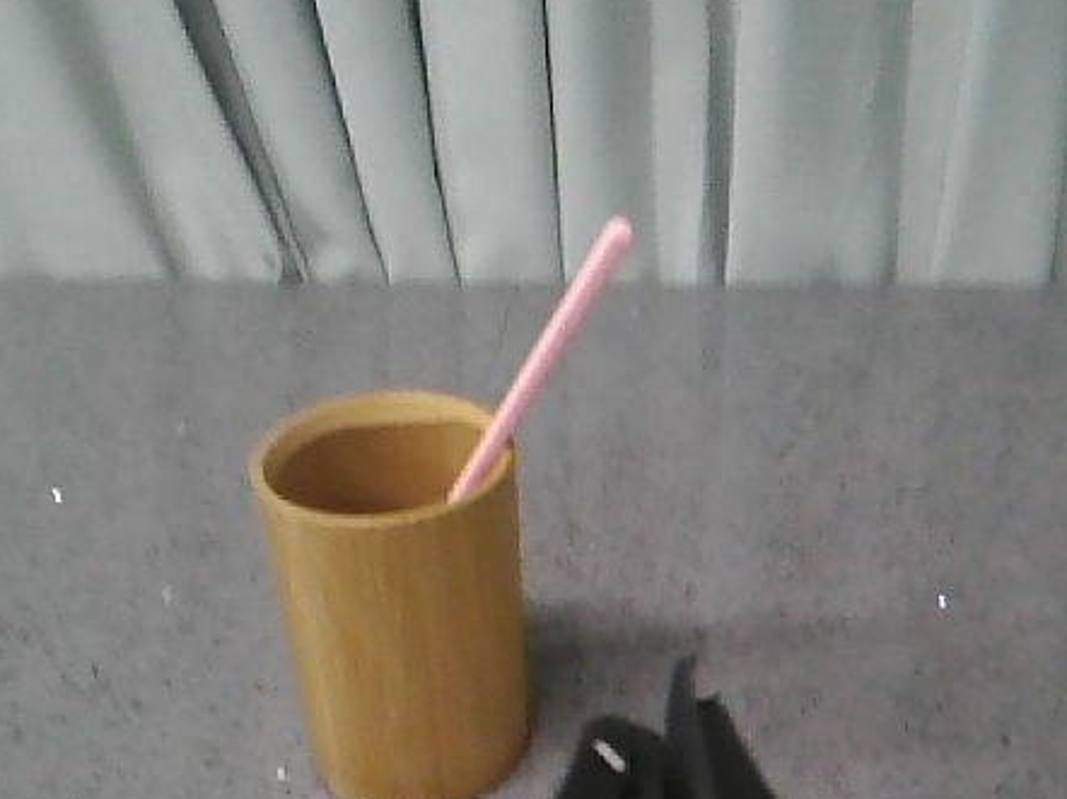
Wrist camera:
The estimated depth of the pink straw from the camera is 333 mm.
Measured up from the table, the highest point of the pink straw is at 204 mm.
